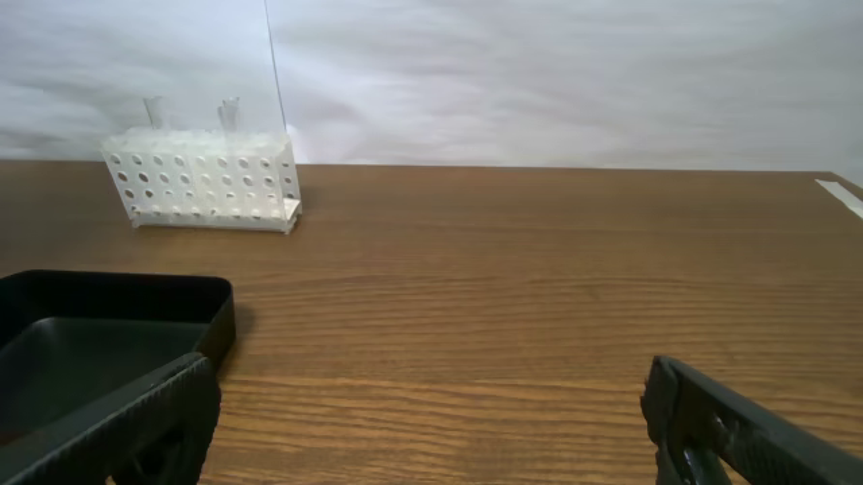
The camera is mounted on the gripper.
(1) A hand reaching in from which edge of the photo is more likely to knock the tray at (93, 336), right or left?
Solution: left
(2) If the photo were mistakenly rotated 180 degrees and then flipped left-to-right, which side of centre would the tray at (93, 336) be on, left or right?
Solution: left
